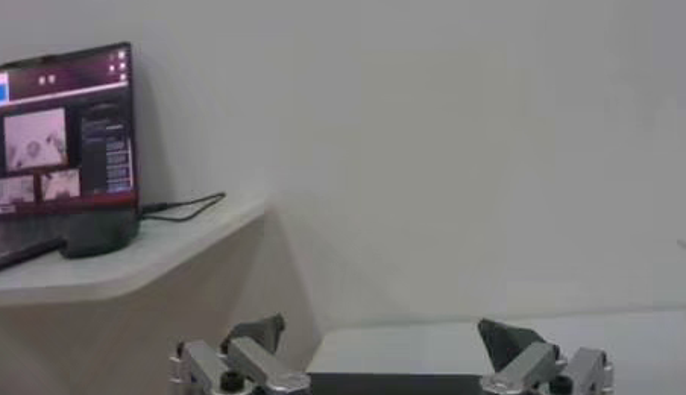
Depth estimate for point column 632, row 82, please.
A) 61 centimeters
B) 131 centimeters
A)

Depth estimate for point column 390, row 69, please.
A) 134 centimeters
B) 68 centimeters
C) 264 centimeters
B)

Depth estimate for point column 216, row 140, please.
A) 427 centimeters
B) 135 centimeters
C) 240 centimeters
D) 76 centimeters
D)

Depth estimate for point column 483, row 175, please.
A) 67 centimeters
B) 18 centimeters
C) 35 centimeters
A)

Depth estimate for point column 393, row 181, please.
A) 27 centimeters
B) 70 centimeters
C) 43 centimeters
B)

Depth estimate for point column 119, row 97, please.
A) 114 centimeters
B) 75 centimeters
B)

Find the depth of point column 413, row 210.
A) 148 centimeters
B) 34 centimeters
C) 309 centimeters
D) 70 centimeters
D)

